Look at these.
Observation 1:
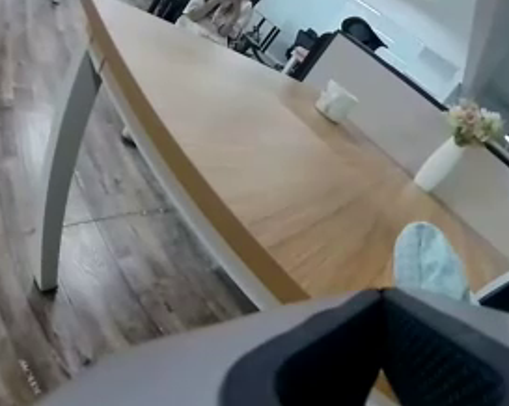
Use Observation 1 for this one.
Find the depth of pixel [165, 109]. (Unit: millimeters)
278
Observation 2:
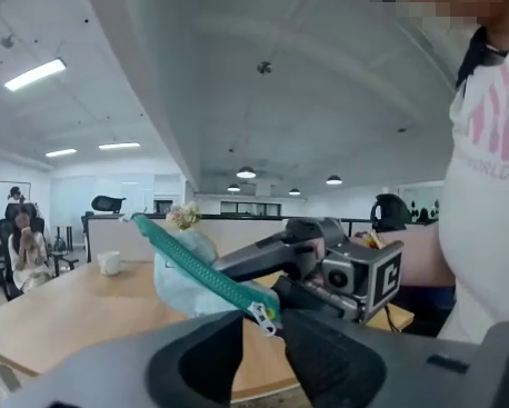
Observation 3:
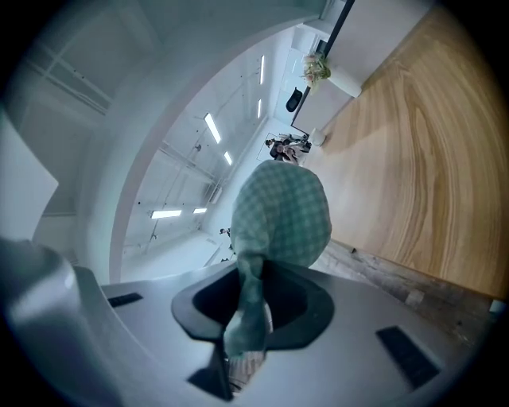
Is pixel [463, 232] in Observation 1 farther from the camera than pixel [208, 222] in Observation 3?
no
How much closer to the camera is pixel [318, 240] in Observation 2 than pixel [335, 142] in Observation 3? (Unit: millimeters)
304
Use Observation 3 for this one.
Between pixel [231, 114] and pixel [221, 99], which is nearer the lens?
pixel [221, 99]
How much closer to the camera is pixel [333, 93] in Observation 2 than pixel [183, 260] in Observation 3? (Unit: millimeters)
607
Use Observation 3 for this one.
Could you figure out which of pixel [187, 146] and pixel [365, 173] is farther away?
pixel [187, 146]
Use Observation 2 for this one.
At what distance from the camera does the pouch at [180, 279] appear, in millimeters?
149
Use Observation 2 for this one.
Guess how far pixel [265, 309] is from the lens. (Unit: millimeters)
118
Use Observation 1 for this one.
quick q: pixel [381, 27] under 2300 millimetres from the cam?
no
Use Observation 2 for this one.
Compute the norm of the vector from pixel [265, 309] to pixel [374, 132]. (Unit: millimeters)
5126
